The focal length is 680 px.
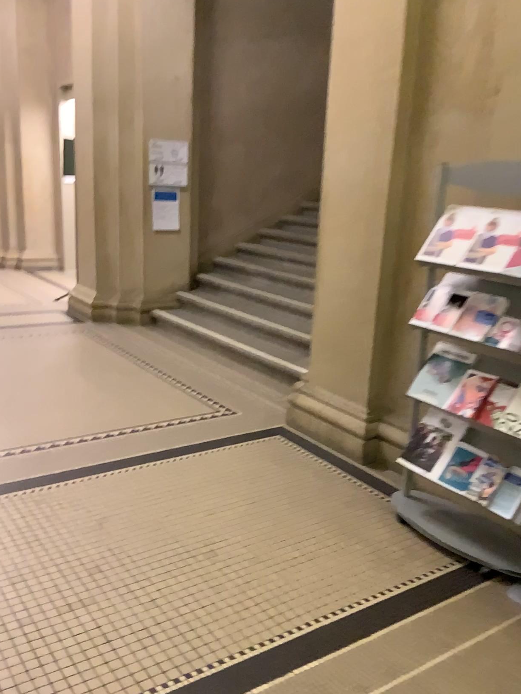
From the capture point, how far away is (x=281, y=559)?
2.74 metres

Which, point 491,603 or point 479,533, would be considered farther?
point 479,533

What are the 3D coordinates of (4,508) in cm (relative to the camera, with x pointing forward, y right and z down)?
(303, -114, 72)

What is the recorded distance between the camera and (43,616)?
2.29 m

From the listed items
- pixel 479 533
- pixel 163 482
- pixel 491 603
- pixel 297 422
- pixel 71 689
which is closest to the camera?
pixel 71 689

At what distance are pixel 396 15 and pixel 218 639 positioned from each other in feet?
9.60

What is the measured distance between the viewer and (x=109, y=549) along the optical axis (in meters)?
2.74

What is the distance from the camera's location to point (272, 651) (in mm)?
2197

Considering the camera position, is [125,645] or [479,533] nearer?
[125,645]

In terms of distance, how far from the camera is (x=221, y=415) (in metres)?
4.32

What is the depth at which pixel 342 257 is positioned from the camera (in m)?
3.81

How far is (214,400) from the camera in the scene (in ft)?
15.1

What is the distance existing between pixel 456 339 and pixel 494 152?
854 mm

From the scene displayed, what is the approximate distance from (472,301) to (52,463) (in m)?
2.24

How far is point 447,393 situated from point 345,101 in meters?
1.75

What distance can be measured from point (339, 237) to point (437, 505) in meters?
1.57

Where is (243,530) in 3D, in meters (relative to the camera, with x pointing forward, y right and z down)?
(2.96, -0.07, 0.81)

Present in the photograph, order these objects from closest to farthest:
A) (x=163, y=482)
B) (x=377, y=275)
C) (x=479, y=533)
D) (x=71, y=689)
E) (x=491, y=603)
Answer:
(x=71, y=689)
(x=491, y=603)
(x=479, y=533)
(x=163, y=482)
(x=377, y=275)

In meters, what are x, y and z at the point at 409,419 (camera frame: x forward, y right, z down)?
(3.39, 0.75, 0.36)

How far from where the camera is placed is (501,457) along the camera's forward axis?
9.15 feet

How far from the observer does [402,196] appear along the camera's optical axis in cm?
349

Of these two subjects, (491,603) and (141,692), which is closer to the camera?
(141,692)

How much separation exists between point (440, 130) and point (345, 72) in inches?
27.3
